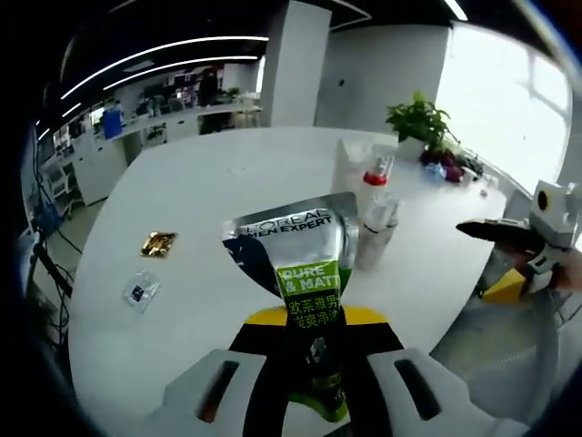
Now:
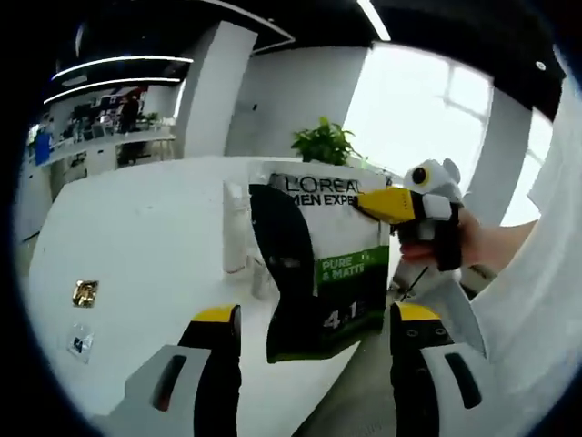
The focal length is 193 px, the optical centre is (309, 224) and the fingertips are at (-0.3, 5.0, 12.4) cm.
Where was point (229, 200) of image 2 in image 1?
[343, 158]
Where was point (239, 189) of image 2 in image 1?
[359, 148]
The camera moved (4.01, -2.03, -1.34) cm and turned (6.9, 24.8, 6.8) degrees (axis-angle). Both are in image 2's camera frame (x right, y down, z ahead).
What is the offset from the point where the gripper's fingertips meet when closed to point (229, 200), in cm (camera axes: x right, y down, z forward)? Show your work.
Match in image 1: (343, 158)
Lens distortion: too large to triangulate
Depth by eye ~ 23.5 cm
Right of the camera ~ -10.5 cm
Down from the camera ~ -3.1 cm
Offset = (right, down, depth) - fingertips = (-10.5, -3.1, 23.5) - (-0.3, 5.0, 12.4) = (-10.2, -8.1, 11.1) cm
Would the fingertips close on that exact spot? no
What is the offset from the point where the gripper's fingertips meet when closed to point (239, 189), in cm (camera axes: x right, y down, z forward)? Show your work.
Match in image 1: (359, 148)
Lens distortion: too large to triangulate
Depth by eye ~ 23.9 cm
Right of the camera ~ -9.2 cm
Down from the camera ~ -4.5 cm
Offset = (right, down, depth) - fingertips = (-9.2, -4.5, 23.9) - (-0.3, 5.0, 12.4) = (-8.9, -9.5, 11.5) cm
Would the fingertips close on that exact spot? no
